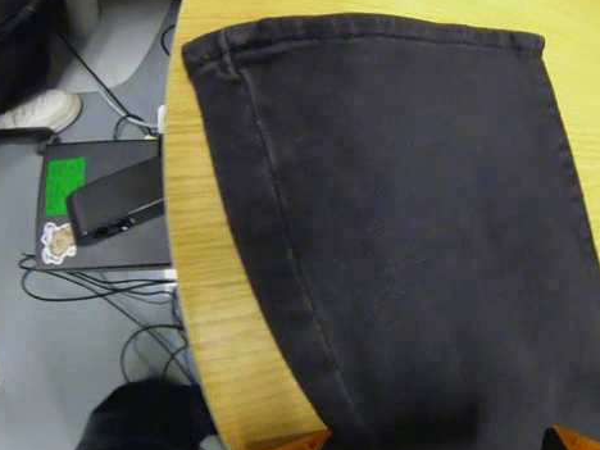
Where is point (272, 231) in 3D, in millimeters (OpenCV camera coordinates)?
(-9, 2, 127)

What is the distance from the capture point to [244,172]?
12.7 cm

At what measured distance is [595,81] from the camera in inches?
8.04

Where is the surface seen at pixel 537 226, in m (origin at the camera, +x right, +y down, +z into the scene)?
(0.103, -0.001, 0.158)

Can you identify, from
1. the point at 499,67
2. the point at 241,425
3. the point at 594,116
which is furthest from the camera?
the point at 594,116

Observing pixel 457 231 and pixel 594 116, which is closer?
pixel 457 231

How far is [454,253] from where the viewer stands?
142 millimetres

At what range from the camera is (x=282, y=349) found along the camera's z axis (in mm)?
125

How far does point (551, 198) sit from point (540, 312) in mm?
62

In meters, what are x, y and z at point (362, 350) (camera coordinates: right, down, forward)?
(0.019, 0.046, 0.127)

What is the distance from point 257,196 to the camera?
127 mm

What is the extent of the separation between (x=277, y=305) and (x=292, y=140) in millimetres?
59

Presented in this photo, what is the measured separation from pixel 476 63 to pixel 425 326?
0.132m

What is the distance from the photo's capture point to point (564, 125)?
0.183 meters

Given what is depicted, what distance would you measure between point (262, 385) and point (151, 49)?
1.093m

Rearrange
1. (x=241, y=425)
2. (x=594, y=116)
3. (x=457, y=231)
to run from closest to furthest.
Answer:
1. (x=241, y=425)
2. (x=457, y=231)
3. (x=594, y=116)

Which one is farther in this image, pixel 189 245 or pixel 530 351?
pixel 530 351

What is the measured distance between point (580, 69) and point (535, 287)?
170mm

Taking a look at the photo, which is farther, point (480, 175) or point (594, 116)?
point (594, 116)

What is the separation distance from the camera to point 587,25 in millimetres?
216

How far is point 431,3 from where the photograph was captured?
16.4 centimetres

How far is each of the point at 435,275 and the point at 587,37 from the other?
0.239 metres

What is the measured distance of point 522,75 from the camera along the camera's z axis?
17.1 centimetres
